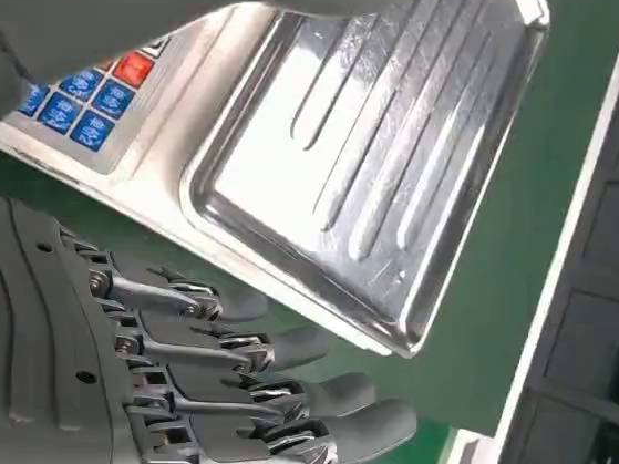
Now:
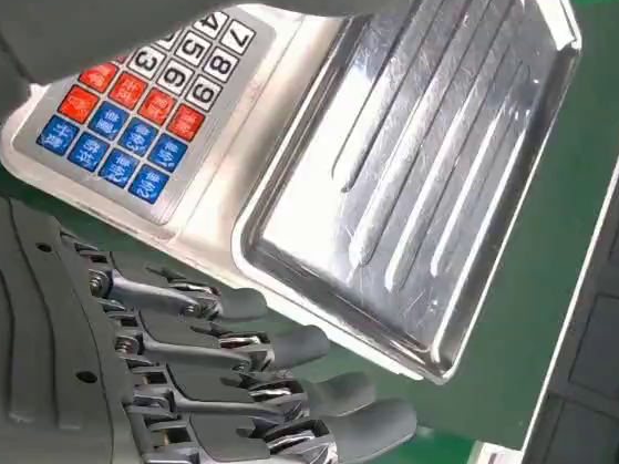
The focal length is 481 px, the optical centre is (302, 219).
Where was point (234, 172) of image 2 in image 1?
[184, 122]
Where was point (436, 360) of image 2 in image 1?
[404, 333]
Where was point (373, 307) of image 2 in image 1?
[336, 273]
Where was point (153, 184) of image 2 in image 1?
[97, 131]
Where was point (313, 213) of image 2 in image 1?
[270, 170]
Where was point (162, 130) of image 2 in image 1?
[107, 75]
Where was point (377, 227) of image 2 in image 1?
[339, 190]
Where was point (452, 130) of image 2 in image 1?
[418, 97]
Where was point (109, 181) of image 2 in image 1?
[48, 126]
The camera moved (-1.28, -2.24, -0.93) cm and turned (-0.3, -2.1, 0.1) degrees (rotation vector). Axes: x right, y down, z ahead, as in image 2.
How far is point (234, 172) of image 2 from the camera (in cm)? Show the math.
Match in image 1: (184, 122)
Lens distortion: small
With the camera's turn undone = (184, 122) rotated by (0.3, 2.1, -0.1) degrees = (202, 120)
Parallax in y = 120 - 172 = -52 px
Pixels from centre = 120 - 219 = -99 px
Depth = (focal length * move down - pixels from centre * move ahead) / parallax = (481 * (-2.24) - (-99) * (-0.93)) / (-52) = (-1077.44 - 92.07) / (-52) = -1169.51 / (-52) = 22.5 cm
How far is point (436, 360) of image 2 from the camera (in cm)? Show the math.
Match in image 1: (404, 333)
Lens distortion: small
With the camera's turn undone = (404, 333) rotated by (0.3, 2.1, -0.1) degrees = (423, 331)
Parallax in y = 331 - 360 = -29 px
Pixels from centre = 331 - 219 = 112 px
Depth = (focal length * move down - pixels from centre * move ahead) / parallax = (481 * (-2.24) - 112 * (-0.93)) / (-29) = (-1077.44 - (-104.16)) / (-29) = -973.28 / (-29) = 33.6 cm
